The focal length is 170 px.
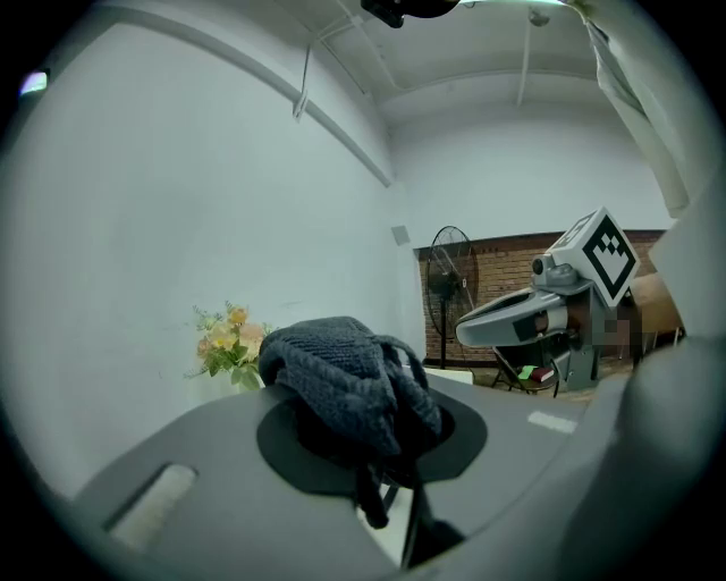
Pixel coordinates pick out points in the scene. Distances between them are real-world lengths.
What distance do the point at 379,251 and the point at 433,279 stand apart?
49.3 cm

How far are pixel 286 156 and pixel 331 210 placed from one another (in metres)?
0.351

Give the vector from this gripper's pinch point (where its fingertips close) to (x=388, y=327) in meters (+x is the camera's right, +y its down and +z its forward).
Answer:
(0.195, 0.283, 1.299)

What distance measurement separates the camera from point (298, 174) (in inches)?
26.19

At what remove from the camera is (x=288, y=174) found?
616mm

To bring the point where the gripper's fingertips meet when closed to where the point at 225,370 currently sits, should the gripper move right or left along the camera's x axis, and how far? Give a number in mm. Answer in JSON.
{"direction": "left", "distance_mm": 248}

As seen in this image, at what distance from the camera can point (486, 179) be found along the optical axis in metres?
1.266

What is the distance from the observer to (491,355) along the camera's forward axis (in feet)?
5.257

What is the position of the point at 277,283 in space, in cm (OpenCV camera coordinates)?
(-31.1, -1.6, 57.3)

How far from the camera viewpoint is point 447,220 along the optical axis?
1.509m

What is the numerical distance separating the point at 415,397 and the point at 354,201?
3.916ft

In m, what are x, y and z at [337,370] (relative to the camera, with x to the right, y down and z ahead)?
(-0.012, 0.037, 0.071)

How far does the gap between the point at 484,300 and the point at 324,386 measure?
6.499ft

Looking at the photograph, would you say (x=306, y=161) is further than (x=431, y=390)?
Yes

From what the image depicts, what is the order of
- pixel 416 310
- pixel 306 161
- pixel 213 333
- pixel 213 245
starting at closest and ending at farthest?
pixel 213 333 → pixel 213 245 → pixel 306 161 → pixel 416 310

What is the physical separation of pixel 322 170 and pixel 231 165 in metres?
0.507

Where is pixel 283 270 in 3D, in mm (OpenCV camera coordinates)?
(-301, -63, 597)

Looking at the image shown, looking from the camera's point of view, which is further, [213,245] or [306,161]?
[306,161]

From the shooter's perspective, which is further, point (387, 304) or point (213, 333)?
point (387, 304)

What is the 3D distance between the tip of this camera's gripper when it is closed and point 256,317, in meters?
0.523

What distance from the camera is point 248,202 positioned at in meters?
0.476

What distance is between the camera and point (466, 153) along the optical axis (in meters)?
1.306

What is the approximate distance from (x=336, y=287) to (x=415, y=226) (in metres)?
1.218

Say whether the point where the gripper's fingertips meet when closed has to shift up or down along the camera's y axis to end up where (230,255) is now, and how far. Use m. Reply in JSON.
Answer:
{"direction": "up", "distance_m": 0.148}

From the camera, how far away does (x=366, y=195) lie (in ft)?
4.067

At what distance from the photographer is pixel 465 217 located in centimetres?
142.2

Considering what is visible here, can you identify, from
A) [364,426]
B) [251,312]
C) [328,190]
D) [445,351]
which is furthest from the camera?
[445,351]
